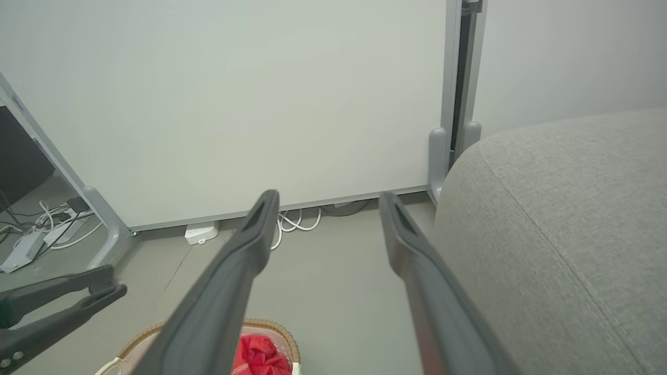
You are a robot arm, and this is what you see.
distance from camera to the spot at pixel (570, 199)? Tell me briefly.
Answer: Roughly 215 mm.
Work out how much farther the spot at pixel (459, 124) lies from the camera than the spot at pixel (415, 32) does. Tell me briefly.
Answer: 120 mm, approximately.
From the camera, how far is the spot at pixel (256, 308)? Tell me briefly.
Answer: Maybe 571 mm.
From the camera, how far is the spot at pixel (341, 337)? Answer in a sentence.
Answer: That's 489 mm.
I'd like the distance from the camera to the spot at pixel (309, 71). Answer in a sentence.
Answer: It's 525 mm away.
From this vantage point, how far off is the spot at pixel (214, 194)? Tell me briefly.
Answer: Estimated at 706 mm.
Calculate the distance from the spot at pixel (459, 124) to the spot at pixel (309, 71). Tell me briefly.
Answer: Close to 374 mm.
